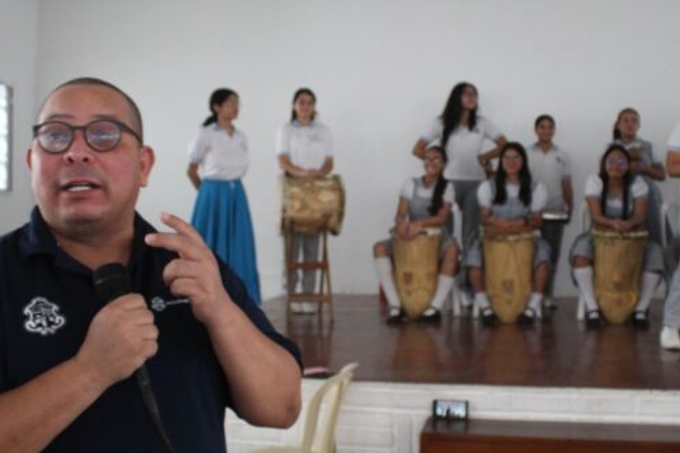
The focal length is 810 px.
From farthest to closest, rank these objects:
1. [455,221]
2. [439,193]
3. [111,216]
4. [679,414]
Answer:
[455,221], [439,193], [679,414], [111,216]

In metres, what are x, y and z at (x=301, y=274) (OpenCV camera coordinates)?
(-0.26, 0.33, 5.67)

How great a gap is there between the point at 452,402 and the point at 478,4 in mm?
4841

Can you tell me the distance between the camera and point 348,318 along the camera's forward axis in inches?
219

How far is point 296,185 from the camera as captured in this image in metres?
5.38

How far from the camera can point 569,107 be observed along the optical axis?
23.0ft

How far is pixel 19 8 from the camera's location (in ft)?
25.1

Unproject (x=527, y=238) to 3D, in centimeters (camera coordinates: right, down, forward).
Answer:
(121, 7, 518)

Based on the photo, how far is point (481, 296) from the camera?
17.7 ft

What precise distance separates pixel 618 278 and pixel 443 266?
3.68 feet

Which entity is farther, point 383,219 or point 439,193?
point 383,219

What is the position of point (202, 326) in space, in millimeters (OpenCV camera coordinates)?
(-182, 133, 1099)

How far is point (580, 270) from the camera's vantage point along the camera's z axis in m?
5.19

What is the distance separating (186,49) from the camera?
25.1 feet

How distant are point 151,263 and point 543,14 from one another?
21.4 feet

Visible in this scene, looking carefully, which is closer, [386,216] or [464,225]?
[464,225]

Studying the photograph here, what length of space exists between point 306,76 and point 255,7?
2.57ft

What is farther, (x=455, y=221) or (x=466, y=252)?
(x=455, y=221)

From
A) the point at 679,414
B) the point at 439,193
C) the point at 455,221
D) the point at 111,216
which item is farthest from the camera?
the point at 455,221

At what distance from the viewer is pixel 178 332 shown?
3.54 feet

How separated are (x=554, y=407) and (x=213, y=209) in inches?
121

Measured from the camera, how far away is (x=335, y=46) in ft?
24.3

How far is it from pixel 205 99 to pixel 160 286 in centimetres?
671
